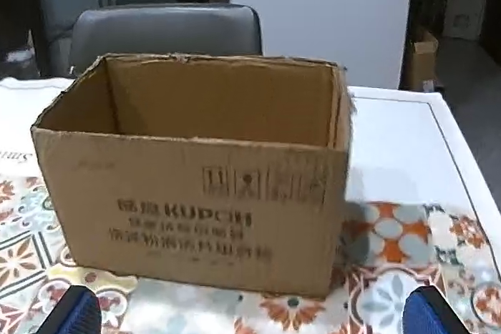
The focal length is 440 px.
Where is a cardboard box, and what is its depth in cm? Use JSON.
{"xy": [183, 168], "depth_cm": 29.6}
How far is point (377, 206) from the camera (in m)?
0.461
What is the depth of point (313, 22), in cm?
142.2
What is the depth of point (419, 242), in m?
0.415
